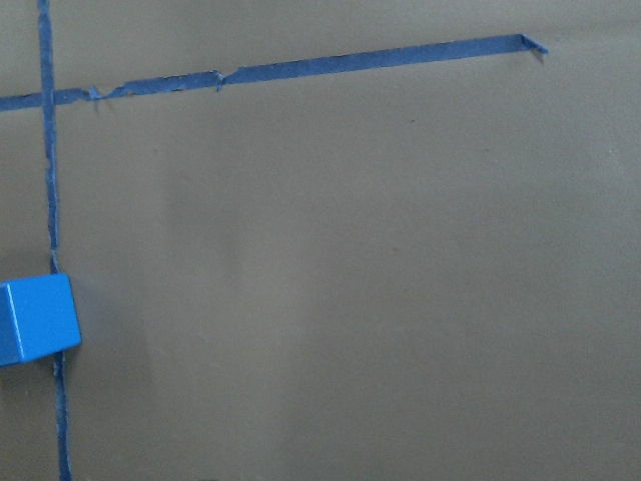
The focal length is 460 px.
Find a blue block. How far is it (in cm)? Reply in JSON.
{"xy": [38, 321], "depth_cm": 28.7}
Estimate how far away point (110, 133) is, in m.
0.31
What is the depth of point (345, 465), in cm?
28.3
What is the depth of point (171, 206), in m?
0.30
